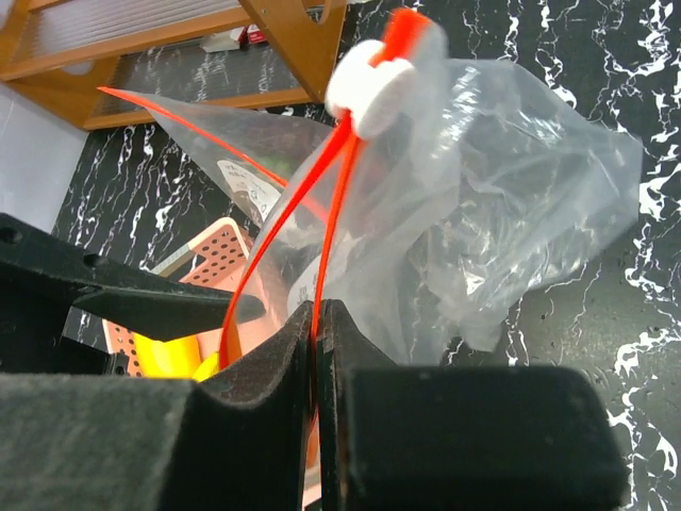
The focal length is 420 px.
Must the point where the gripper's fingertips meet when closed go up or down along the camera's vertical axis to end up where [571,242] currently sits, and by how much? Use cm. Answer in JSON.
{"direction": "up", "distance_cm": 3.3}

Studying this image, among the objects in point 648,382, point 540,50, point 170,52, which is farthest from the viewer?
point 170,52

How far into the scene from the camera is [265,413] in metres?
0.060

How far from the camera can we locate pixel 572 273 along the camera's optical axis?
386mm

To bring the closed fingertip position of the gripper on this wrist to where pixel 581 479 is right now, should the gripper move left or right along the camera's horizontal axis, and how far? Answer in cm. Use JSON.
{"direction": "right", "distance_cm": 2.5}

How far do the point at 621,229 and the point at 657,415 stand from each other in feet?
0.526

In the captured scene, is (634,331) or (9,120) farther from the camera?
(9,120)

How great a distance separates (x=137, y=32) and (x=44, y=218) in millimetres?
401

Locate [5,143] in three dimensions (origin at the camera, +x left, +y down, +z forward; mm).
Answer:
(549, -190, 677)

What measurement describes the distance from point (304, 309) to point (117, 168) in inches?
27.75

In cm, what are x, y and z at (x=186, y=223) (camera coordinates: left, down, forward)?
(22.3, -5.2, 60.3)

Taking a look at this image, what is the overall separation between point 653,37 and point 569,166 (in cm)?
15.6

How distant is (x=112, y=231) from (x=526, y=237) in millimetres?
605

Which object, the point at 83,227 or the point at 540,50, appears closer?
the point at 540,50

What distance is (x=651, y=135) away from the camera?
393 millimetres

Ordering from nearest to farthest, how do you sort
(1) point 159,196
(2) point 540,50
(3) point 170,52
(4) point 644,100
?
(4) point 644,100, (2) point 540,50, (1) point 159,196, (3) point 170,52

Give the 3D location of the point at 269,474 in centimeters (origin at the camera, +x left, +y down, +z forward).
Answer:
(1.1, 3.4, 6.7)

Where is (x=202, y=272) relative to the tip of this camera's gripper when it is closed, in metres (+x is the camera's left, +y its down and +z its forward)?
(0.164, -0.001, 0.369)

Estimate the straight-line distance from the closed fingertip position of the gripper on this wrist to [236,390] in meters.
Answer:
0.080

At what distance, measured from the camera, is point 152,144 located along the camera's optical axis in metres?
0.687

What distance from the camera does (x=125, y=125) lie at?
73.4 centimetres

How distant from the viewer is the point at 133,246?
63.4 cm

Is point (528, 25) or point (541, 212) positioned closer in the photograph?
point (541, 212)

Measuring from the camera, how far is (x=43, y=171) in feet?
2.393

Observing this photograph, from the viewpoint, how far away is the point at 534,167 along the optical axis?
425mm

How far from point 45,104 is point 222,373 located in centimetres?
80.7

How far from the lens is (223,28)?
0.451 m
